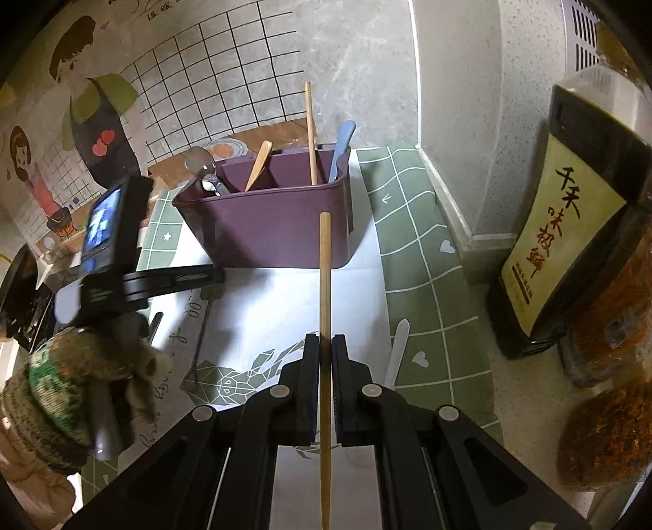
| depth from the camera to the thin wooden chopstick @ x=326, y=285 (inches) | 4.9 |
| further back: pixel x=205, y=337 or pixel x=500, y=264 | pixel x=205, y=337 |
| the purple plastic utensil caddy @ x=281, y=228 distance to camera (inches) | 9.2 |
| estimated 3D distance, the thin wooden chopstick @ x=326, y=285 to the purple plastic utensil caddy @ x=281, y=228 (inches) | 5.0 |
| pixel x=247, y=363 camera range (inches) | 8.7 |
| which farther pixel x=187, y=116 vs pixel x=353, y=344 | pixel x=187, y=116 |
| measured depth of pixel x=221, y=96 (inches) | 10.2 |
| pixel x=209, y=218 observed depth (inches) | 9.3 |
